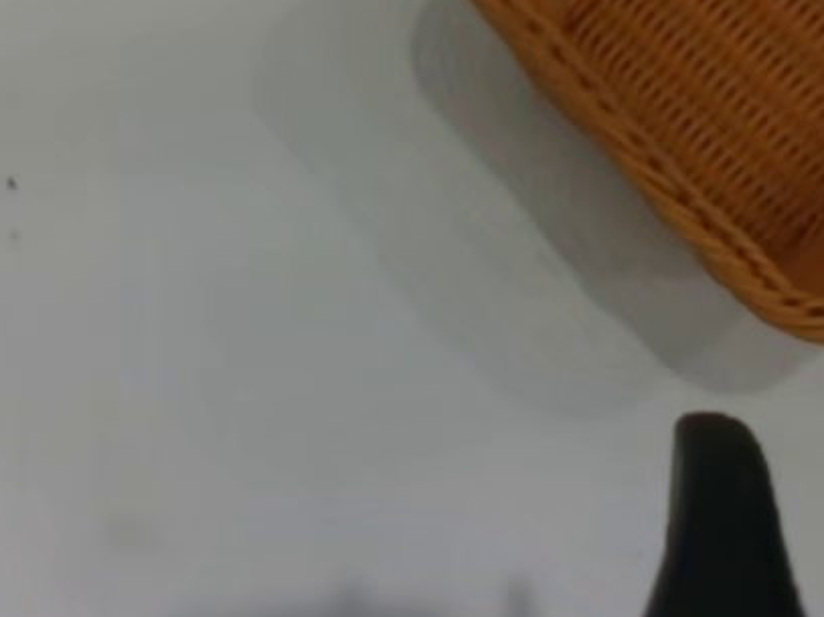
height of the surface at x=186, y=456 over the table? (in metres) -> 0.000 meters
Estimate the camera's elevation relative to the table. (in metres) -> 0.445 meters
